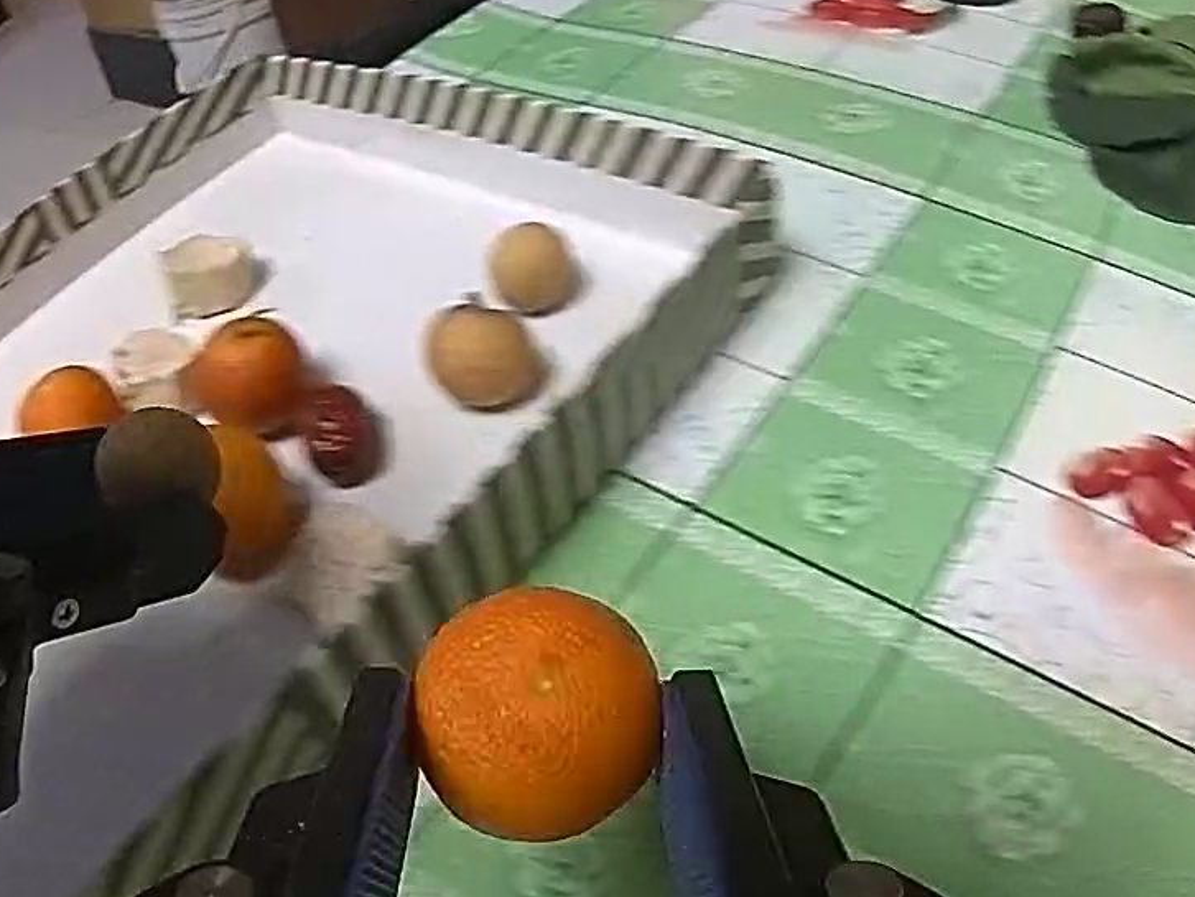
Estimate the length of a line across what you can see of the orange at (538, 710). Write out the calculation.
Actual size: about 3.0 cm
Edges: (535, 843), (541, 588)
Size in the image = sqrt((541 - 535)^2 + (843 - 588)^2) = 255 px
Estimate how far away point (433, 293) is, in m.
0.295
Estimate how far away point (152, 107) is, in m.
2.223
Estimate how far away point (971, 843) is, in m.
0.164
